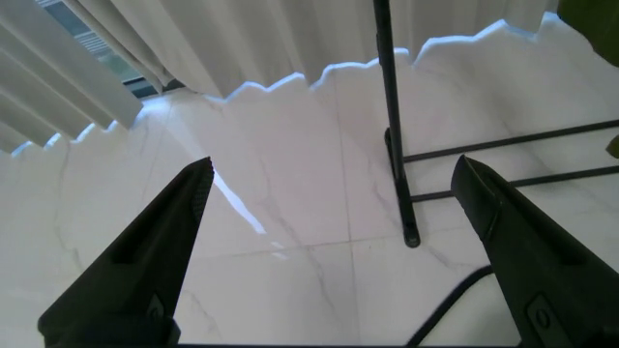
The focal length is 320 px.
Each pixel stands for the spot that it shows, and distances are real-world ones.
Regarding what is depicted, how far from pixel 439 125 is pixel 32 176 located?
1.790 m

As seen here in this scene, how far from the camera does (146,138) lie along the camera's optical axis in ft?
4.586

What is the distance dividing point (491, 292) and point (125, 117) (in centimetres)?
156.0

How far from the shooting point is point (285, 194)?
105.0 centimetres

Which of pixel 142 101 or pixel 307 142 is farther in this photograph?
pixel 142 101

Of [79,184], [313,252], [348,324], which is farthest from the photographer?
[79,184]

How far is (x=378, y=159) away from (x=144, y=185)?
90.9 centimetres

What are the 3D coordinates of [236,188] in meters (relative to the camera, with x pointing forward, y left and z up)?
(1.119, 0.251, -0.047)

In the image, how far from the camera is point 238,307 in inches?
34.87

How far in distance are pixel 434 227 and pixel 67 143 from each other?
1696 mm

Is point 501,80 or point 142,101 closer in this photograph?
point 501,80

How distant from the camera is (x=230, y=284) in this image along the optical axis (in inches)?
36.58

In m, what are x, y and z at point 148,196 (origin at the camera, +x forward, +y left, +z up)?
(1.203, 0.609, -0.081)

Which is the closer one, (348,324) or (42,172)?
(348,324)

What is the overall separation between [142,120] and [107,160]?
0.794 ft

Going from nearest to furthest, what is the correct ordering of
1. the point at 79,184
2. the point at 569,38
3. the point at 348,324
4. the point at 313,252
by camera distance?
the point at 348,324, the point at 313,252, the point at 569,38, the point at 79,184

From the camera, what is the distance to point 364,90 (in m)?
1.213

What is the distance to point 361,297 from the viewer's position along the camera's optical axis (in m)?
0.821

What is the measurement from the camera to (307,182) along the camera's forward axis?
1058 mm

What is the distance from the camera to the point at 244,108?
4.394 feet

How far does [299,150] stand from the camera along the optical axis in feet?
3.737

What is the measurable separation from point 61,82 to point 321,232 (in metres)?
1.250

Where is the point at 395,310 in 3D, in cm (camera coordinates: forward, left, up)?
(78.3, -22.0, -33.8)
